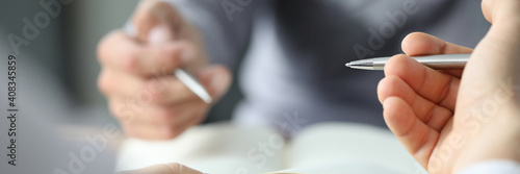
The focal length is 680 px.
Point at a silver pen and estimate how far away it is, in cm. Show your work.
Pixel: (422, 59)
Edge pixels: (345, 65), (467, 60)
Apparent size = √((467 - 345)² + (65 - 60)²) = 122 px
True size ≈ 8.5 cm
Distance = focal length · true size / apparent size = 680 · 8.5 / 122 = 47.4 cm
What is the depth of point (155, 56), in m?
0.567
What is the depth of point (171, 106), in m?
0.610
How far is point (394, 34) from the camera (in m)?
0.719
